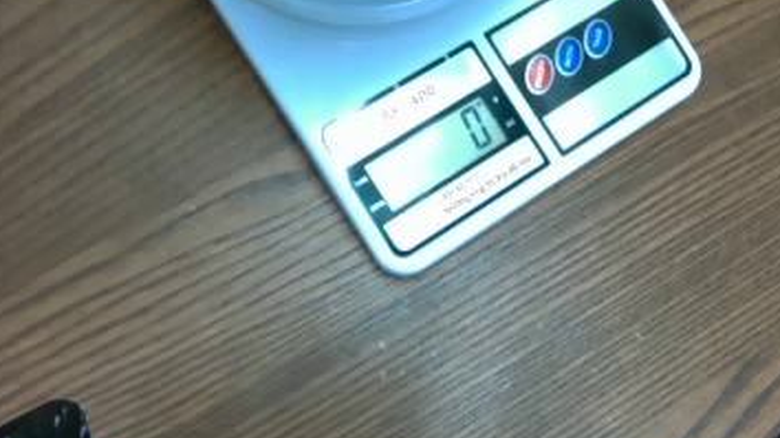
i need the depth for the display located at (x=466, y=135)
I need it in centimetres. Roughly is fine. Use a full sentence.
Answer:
From where the picture was taken, the display located at (x=466, y=135) is about 27 centimetres away.
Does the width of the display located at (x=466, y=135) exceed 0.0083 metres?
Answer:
yes
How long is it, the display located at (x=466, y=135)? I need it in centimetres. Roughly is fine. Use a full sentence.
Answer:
At its longest, the display located at (x=466, y=135) measures roughly 5 centimetres.
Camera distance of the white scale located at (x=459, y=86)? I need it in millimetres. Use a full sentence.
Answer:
The camera sees the white scale located at (x=459, y=86) at a depth of 267 millimetres.
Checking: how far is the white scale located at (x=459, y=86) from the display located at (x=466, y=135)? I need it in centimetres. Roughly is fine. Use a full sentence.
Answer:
Between the white scale located at (x=459, y=86) and the display located at (x=466, y=135), the distance is 2 centimetres.
